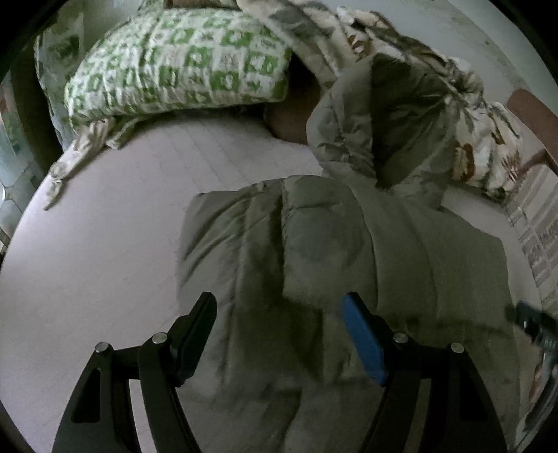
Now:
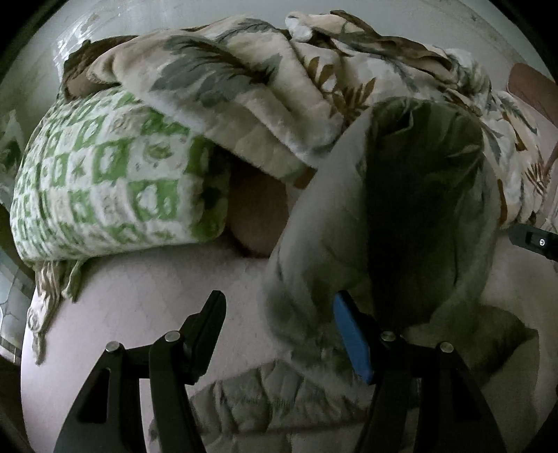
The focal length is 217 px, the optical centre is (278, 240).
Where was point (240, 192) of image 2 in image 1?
[292, 91]
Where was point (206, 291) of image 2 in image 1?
[250, 148]
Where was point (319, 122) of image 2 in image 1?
[349, 63]
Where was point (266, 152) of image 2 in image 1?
[320, 67]
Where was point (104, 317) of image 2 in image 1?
[153, 155]
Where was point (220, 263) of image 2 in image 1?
[261, 137]
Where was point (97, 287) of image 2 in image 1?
[149, 138]
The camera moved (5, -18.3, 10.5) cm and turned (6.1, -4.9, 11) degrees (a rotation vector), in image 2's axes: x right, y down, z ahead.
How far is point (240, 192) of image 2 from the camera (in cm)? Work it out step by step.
In image 1: (292, 91)
Lens distortion: too large to triangulate
Depth ≈ 25.1 cm
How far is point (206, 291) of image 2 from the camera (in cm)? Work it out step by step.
In image 1: (250, 148)
Lens distortion: too large to triangulate
Depth ≈ 27.2 cm
